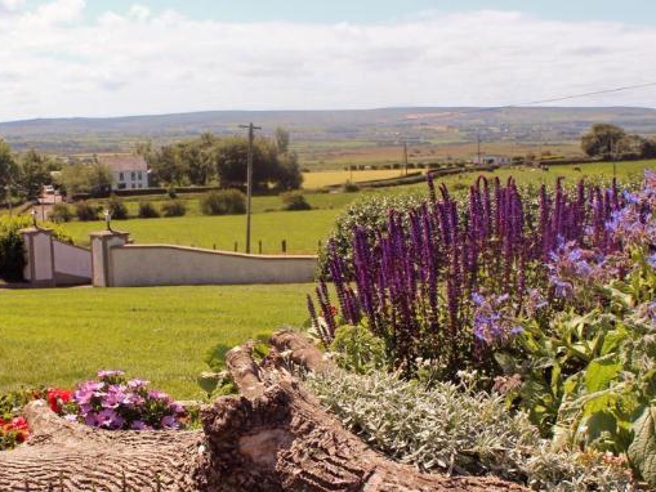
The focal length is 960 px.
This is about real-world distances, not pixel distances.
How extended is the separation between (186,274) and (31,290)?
5.92m

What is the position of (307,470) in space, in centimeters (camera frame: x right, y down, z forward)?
(-7, 73, 308)

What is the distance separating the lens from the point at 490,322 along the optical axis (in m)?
4.33

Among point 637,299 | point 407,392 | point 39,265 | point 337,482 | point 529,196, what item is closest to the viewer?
point 337,482

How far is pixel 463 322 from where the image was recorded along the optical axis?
4.96 metres

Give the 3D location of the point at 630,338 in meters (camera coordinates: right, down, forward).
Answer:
(1.15, 0.35, 3.73)

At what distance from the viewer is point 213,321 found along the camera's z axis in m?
12.5

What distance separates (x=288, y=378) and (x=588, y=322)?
58.6 inches

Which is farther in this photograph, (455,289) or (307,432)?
(455,289)

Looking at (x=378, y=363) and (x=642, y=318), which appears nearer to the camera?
(x=642, y=318)

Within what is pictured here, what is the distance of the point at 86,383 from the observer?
5455 millimetres

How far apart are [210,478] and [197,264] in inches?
1035

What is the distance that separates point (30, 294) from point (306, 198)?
48.8 m

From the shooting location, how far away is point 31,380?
26.1 ft

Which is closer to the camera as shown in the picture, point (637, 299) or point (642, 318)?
point (642, 318)

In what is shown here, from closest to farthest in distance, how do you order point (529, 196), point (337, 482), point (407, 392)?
1. point (337, 482)
2. point (407, 392)
3. point (529, 196)

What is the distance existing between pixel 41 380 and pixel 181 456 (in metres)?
4.78

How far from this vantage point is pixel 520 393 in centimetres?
408

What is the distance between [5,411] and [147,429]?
4.76ft

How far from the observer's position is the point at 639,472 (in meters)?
3.08

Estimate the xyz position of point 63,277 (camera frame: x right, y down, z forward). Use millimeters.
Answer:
(-8647, 1034, 31007)

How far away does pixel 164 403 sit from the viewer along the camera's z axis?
5362 mm

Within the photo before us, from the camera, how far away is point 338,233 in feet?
38.7
